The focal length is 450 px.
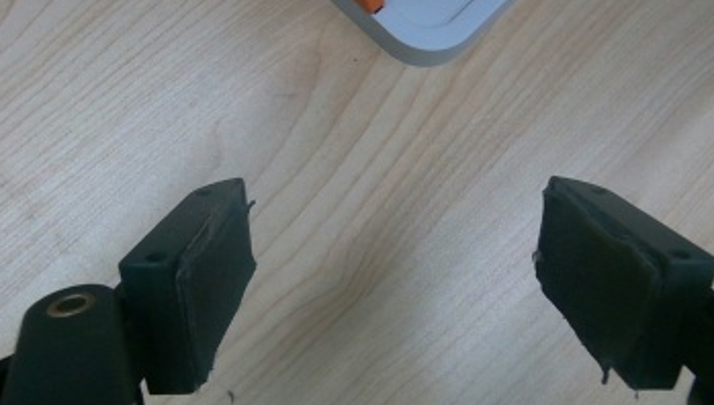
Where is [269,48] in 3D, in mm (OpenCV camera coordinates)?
(-34, -60, 177)

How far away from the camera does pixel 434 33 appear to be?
172mm

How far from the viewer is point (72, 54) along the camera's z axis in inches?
6.77

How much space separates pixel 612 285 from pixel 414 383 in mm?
95

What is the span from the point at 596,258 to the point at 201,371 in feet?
0.252

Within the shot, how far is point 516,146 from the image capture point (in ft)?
0.576

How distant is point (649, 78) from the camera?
0.606ft

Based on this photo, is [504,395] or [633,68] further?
[633,68]

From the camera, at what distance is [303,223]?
6.47 inches

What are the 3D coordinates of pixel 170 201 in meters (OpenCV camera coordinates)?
(-0.068, 0.000, 0.163)

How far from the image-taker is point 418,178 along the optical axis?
17.1 cm

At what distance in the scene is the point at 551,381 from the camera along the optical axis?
0.521ft

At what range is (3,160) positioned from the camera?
163mm

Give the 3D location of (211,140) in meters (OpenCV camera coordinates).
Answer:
(-0.054, -0.023, 0.169)

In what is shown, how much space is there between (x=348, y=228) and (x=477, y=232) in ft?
0.161

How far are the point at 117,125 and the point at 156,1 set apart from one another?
0.173 ft

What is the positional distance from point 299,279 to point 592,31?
159 mm

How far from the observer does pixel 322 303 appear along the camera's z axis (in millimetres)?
159

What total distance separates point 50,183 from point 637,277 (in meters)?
0.182

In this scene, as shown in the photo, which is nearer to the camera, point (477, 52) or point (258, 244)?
point (258, 244)

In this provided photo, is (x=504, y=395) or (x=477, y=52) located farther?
(x=477, y=52)
